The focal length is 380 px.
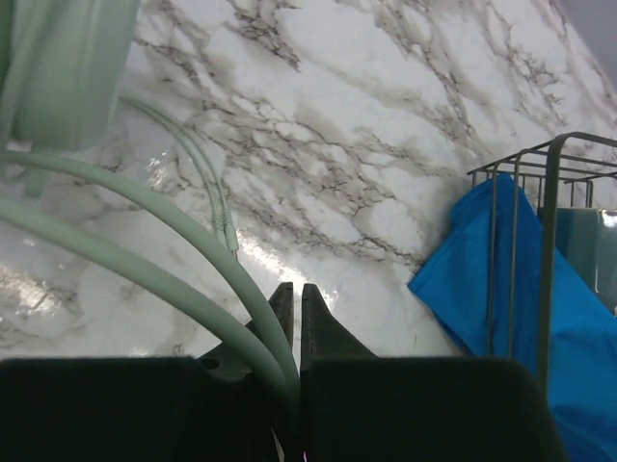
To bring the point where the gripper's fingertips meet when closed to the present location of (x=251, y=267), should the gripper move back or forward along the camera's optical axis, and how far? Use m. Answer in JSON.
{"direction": "forward", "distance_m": 0.177}

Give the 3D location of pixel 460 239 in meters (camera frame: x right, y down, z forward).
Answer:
(0.142, 0.006, 0.360)

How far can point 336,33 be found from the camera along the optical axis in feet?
1.16

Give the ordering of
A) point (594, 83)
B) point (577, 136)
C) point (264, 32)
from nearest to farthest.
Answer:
point (577, 136)
point (264, 32)
point (594, 83)

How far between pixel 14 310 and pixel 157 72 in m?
0.20

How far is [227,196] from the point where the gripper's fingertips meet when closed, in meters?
0.19

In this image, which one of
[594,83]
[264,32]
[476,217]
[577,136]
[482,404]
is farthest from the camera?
[594,83]

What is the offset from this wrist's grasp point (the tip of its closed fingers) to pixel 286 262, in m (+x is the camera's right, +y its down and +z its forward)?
(-0.016, 0.006, 0.188)

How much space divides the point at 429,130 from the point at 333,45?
0.13 m

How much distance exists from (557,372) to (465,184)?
0.20m

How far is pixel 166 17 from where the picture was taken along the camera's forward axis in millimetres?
297

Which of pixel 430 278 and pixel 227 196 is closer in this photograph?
pixel 227 196

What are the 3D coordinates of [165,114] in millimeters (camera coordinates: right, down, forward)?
(-115, -94, 298)

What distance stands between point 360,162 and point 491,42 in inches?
8.90

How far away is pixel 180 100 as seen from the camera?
0.30 meters

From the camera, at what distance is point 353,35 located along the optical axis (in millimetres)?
360

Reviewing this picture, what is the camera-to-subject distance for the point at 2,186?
0.26 meters

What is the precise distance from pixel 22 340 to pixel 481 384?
1.067 ft

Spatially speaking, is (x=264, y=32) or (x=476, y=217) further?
(x=476, y=217)

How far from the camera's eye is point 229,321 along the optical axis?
8.6cm

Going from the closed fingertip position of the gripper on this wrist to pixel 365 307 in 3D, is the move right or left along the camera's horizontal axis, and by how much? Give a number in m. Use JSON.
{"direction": "right", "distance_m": 0.059}

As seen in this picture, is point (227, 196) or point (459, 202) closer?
point (227, 196)

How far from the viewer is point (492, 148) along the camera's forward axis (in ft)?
1.41

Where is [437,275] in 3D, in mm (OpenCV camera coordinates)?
(125, 42, 375)

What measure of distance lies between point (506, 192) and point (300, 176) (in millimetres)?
191

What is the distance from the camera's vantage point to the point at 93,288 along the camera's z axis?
281 mm

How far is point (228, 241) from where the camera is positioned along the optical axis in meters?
0.32
